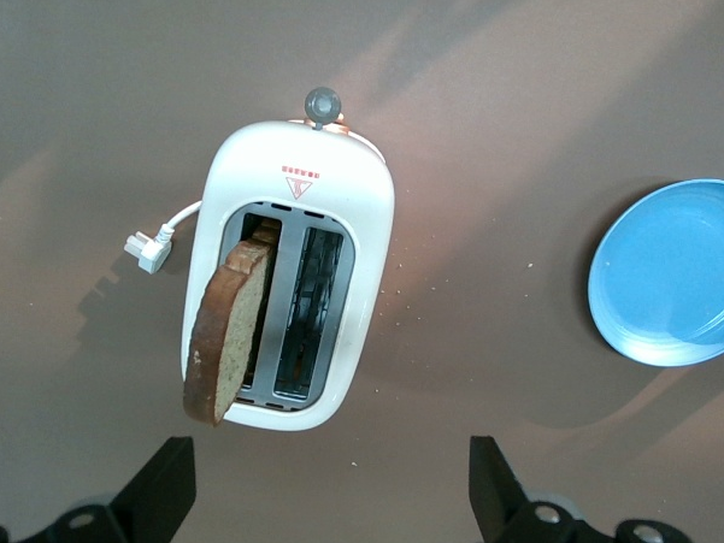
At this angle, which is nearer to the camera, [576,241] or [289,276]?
[289,276]

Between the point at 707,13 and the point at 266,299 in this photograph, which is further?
the point at 707,13

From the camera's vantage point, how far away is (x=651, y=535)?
0.306 ft

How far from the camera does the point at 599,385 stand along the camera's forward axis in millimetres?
529

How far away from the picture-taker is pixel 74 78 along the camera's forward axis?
425 millimetres

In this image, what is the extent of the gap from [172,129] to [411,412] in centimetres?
38.8

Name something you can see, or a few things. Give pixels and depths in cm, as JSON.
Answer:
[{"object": "slice", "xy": [227, 325], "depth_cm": 25.3}, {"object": "toaster", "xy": [293, 217], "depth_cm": 30.6}]

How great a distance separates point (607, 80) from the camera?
0.436 m

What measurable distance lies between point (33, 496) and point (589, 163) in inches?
28.66

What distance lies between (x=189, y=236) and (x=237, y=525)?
14.32 inches

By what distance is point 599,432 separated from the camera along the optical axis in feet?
1.794

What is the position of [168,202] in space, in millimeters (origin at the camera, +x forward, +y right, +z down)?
(457, -190, -67)

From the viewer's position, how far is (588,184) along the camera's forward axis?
463 mm

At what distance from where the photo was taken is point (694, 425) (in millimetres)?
548

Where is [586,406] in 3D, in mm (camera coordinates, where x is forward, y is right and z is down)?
(536, 259, 156)

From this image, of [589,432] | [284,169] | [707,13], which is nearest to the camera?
[284,169]

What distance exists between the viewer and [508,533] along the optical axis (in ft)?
0.325

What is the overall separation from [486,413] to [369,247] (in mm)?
318
